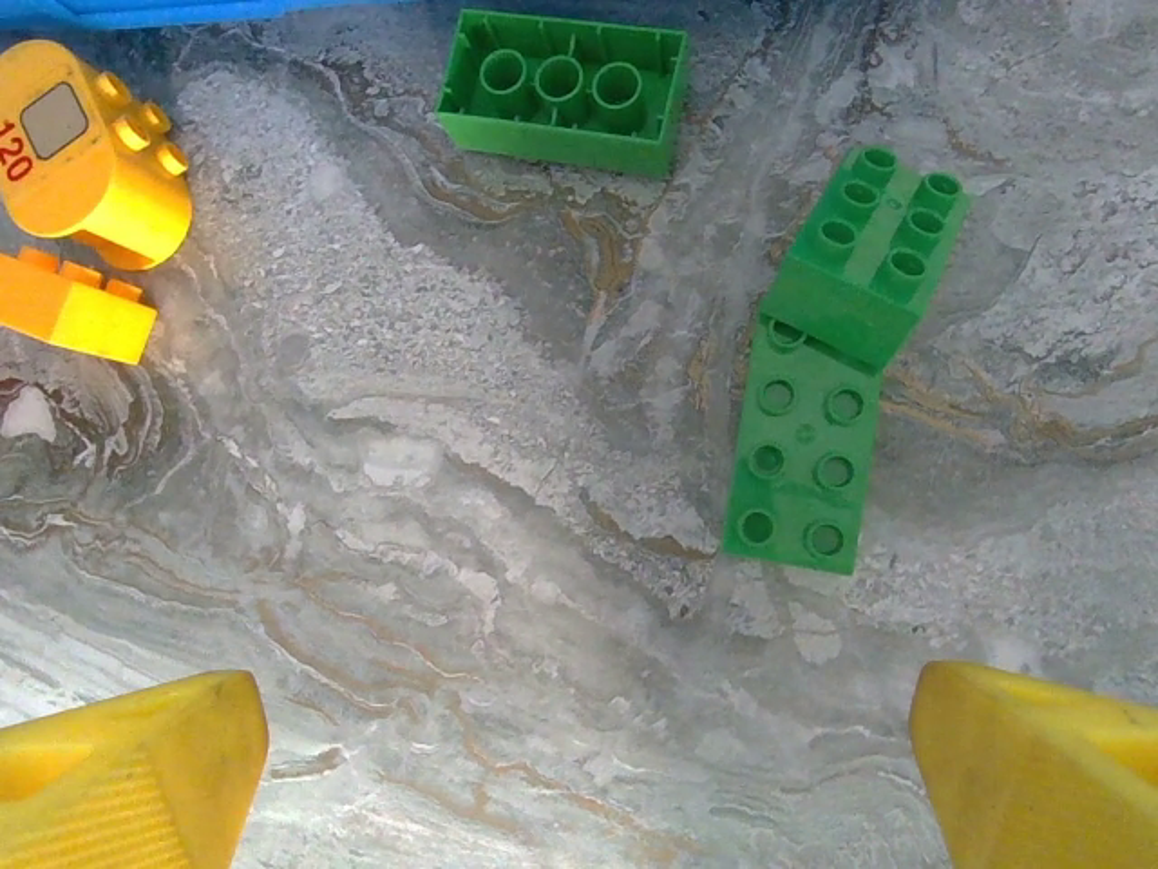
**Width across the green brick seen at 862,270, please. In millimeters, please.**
31 mm

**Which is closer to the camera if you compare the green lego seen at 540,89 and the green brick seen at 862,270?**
The green brick

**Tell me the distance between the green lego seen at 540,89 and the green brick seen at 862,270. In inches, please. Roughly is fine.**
4 in

